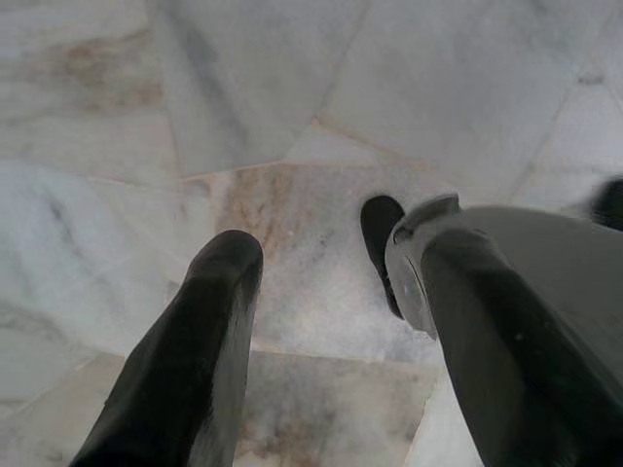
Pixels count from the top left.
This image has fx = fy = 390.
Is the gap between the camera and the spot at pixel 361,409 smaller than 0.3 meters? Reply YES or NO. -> NO
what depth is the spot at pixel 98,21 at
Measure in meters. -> That's 0.612 meters.
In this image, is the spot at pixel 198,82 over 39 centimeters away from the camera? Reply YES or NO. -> YES
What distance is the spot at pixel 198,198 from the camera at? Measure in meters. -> Its depth is about 0.633 meters.
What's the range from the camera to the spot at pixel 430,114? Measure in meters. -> Maybe 0.586 meters.
